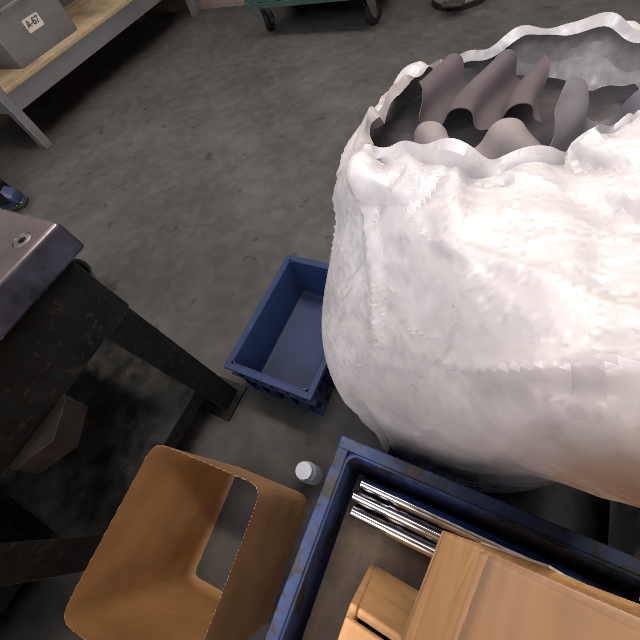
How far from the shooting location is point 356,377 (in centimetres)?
32.3

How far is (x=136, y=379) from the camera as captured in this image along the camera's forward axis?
26.95 inches

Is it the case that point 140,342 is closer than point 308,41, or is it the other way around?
point 140,342

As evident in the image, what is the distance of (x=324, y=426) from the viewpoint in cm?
70.2

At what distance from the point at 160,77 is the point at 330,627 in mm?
2338

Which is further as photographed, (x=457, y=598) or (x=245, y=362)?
(x=245, y=362)

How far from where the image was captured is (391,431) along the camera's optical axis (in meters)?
0.354

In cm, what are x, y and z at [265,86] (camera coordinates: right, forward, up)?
(-24.6, 150.2, 105.4)

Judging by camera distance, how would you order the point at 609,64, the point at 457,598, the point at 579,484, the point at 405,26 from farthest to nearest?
1. the point at 405,26
2. the point at 609,64
3. the point at 579,484
4. the point at 457,598

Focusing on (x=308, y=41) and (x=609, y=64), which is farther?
(x=308, y=41)

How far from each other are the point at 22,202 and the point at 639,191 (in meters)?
1.900

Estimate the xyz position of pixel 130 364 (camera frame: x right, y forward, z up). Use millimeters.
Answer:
(-402, 707, -94)

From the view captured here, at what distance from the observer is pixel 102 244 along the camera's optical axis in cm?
116.4

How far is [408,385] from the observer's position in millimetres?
257

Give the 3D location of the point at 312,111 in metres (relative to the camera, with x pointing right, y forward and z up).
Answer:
(-0.030, 1.320, 0.827)

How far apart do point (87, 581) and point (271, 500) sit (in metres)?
0.238

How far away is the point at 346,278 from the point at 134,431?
547mm

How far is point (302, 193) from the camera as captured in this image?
1087mm

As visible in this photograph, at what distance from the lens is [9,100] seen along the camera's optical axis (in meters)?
1.460

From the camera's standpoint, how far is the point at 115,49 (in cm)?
216.0

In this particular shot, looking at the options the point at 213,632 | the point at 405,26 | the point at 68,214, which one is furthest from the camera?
the point at 405,26

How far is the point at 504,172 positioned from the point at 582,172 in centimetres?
4.3

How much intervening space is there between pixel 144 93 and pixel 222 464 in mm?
1987
